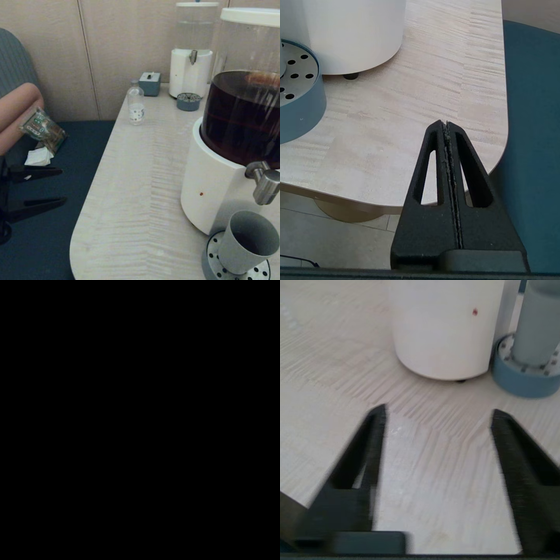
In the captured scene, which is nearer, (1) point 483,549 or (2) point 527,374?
(1) point 483,549

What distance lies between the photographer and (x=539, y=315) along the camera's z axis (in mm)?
334

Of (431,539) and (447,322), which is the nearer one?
(431,539)

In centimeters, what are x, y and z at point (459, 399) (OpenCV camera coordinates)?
(6.8, -3.5, 43.3)

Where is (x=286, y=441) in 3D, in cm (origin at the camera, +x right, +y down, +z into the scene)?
(-21.3, 3.4, 39.7)

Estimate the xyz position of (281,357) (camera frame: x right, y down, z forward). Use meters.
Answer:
(-0.297, -0.134, 0.537)

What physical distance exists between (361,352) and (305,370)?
0.118 m

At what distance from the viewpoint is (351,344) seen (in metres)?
0.553

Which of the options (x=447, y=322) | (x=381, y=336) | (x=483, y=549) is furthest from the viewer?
(x=381, y=336)

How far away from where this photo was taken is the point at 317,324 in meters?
0.612

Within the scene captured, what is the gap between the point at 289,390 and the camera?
47.3cm

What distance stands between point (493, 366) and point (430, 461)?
206mm

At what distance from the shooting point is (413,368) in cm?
44.8

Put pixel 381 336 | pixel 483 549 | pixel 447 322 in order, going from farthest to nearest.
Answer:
pixel 381 336 → pixel 447 322 → pixel 483 549

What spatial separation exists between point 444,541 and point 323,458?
20.9cm

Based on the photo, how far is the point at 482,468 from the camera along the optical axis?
1.152ft

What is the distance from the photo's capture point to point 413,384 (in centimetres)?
46.4

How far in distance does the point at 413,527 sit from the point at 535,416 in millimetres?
254

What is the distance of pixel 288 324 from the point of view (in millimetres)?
619

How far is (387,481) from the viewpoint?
1.135ft

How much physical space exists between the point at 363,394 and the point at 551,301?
31.7cm

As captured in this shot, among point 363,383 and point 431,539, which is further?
point 363,383

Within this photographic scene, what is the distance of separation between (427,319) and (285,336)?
40.3cm
